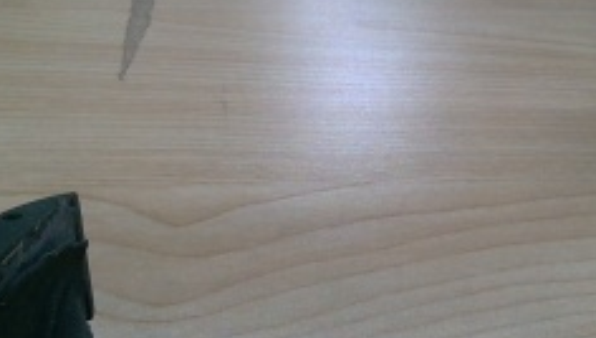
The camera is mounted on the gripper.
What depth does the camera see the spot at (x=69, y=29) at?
around 20.7 centimetres
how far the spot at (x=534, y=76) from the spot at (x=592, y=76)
around 2.7 centimetres
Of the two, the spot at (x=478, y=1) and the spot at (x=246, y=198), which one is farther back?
the spot at (x=478, y=1)
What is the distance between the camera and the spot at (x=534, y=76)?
around 21.8 centimetres
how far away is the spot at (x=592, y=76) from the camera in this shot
around 22.4 centimetres
